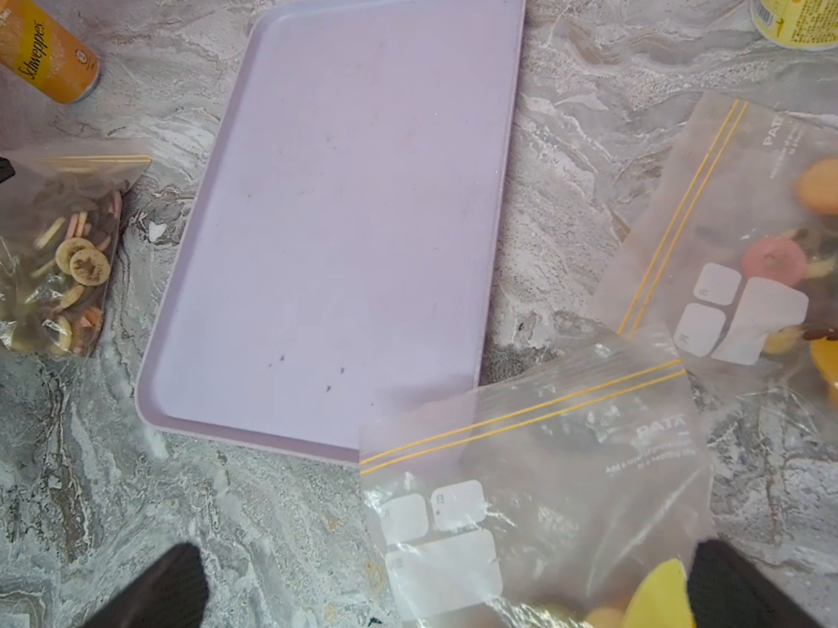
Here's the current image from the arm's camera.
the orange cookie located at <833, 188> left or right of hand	right
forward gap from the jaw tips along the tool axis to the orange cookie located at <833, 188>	21cm
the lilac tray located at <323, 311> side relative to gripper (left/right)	left
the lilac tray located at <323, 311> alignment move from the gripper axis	9cm to the left, then 9cm down
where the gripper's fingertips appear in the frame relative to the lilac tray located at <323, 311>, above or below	below
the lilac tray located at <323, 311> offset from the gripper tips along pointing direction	26cm
